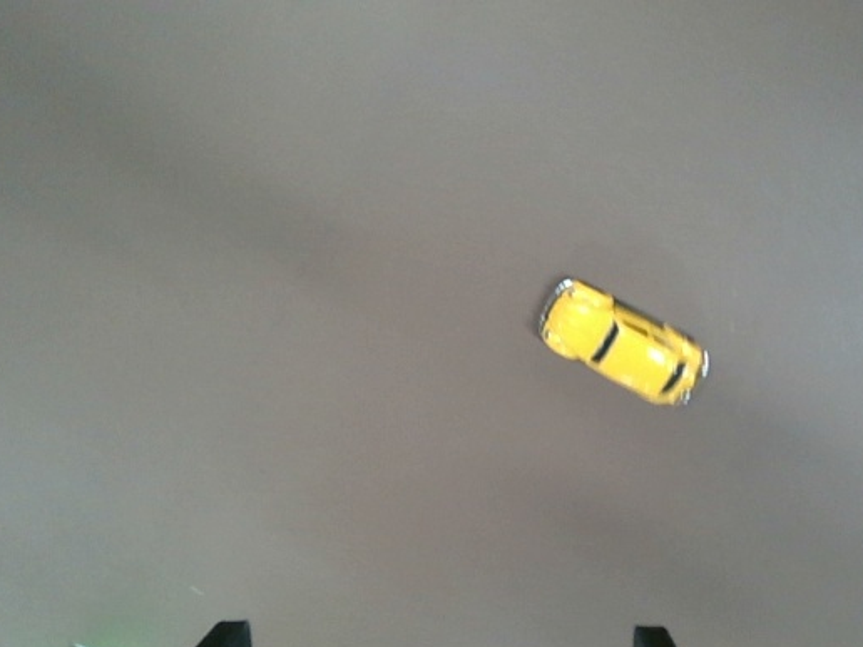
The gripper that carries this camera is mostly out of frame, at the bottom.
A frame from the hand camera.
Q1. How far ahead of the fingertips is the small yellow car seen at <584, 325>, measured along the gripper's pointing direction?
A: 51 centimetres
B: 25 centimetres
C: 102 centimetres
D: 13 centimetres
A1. B

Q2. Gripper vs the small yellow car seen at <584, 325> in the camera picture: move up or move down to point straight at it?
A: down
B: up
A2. B

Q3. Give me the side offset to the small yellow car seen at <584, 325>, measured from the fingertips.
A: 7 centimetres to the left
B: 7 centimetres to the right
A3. B

